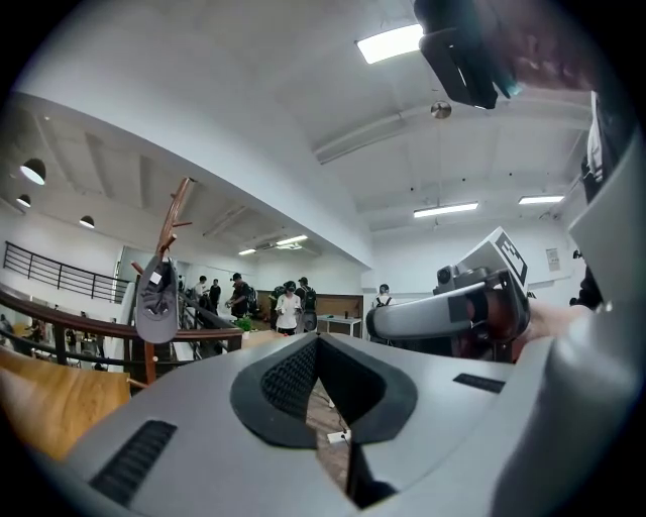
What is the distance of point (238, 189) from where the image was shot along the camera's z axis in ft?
3.731

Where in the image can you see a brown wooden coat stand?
[173,224]

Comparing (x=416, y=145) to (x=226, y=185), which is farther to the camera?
(x=416, y=145)

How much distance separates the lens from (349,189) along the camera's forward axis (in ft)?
9.545

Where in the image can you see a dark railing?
(61, 326)

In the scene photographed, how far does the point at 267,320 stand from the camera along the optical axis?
5.477m

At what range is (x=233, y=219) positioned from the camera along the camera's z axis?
4.057 metres

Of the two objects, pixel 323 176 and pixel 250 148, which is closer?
pixel 250 148

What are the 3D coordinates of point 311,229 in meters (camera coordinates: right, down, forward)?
(-0.132, -0.369, 1.905)

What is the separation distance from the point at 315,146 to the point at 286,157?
784mm

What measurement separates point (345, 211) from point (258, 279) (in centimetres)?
478.4

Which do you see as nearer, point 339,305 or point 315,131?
point 315,131

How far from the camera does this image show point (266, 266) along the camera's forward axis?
6036mm

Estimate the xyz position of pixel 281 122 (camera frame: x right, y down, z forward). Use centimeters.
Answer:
(-53.2, -178.7, 157.1)

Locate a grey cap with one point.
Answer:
[155,300]

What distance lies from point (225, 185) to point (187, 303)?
3.017 m

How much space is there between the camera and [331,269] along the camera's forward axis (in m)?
4.796

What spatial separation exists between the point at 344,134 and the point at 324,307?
4341 millimetres

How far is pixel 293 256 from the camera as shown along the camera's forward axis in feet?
18.417

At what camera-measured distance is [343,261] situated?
4.664m
